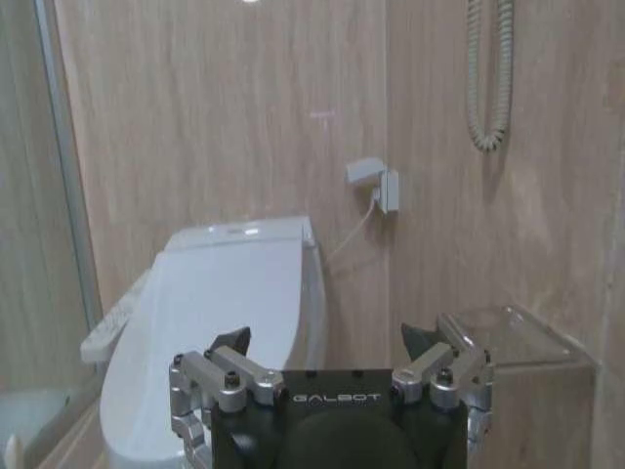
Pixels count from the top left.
How far does the camera sit from the surface at <490, 19>?
[1] 45.5 cm
[2] 80.5 cm
[3] 142.4 cm
[4] 251.9 cm
=> [1]
How far does the camera sit from the surface at <152, 247>?
[1] 109.7 cm
[2] 198.2 cm
[3] 60.7 cm
=> [1]
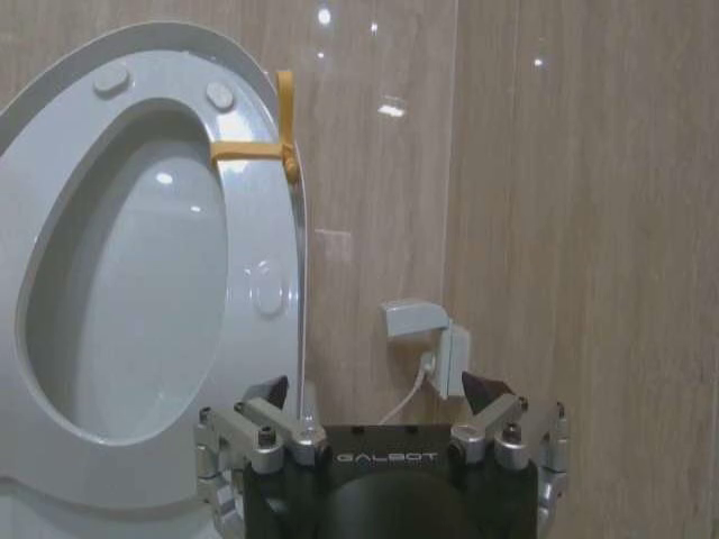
How far does the camera sit from the surface at <324, 389>?
[1] 229.9 cm
[2] 73.8 cm
[3] 130.3 cm
=> [2]
How far does the camera sit from the surface at <683, 346>?
[1] 32.5 cm
[2] 16.1 cm
=> [1]
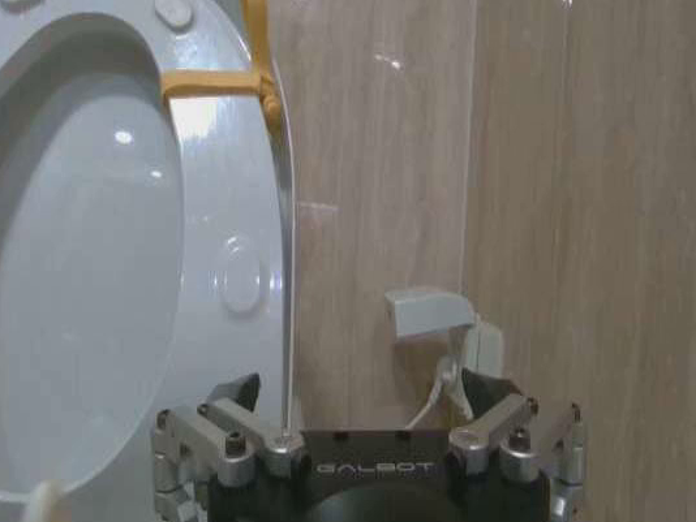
How far does the camera sit from the surface at <91, 344>?
[1] 6.3 cm
[2] 11.3 cm
[3] 20.1 cm
[4] 36.1 cm
=> [4]
How far does the camera sit from the surface at <108, 372>?
[1] 99.0 cm
[2] 35.7 cm
[3] 59.5 cm
=> [2]
